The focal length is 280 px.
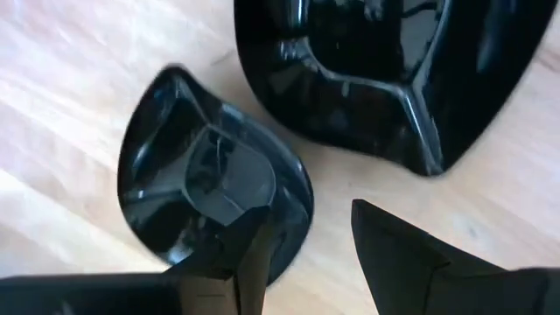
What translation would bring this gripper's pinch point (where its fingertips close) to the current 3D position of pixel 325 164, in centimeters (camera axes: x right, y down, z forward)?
(0.8, -1.7, 1.2)

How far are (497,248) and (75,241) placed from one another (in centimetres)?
23.5

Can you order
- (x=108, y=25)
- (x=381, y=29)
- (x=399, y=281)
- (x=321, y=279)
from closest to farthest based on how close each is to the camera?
(x=399, y=281), (x=381, y=29), (x=108, y=25), (x=321, y=279)

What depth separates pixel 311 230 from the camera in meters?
0.136

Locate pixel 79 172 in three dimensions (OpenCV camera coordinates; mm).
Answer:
(-114, 7, 158)

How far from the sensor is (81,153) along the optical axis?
15.2 cm

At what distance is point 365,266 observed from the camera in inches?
3.67

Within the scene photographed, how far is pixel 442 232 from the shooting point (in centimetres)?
12.1

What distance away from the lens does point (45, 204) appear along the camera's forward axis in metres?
0.176

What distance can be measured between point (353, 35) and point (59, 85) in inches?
5.56

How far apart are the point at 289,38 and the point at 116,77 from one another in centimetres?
8.4

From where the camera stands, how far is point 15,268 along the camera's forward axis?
0.212 m

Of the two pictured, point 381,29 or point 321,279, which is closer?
point 381,29

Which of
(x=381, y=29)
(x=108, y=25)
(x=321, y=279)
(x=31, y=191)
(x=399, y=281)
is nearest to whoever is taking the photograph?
(x=399, y=281)

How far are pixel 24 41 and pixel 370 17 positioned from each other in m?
0.158

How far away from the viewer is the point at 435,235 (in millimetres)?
122

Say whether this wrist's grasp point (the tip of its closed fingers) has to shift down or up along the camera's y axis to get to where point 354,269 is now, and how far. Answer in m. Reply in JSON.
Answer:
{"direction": "down", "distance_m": 0.035}

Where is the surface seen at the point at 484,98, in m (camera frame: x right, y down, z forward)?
(0.061, -0.019, 0.085)

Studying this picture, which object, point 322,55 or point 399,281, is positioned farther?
point 322,55

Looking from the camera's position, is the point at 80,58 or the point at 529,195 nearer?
the point at 529,195

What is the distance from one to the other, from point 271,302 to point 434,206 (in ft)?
0.337

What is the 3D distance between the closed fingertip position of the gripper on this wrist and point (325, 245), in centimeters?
3.8

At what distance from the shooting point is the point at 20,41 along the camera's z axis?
0.134 m

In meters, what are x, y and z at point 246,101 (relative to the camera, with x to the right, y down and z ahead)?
(-0.015, -0.024, 0.119)

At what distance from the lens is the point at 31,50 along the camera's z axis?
13.4 cm

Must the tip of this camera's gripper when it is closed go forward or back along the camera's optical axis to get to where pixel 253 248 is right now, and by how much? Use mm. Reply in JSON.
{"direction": "back", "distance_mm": 36}

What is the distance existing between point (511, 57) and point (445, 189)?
2.06 inches
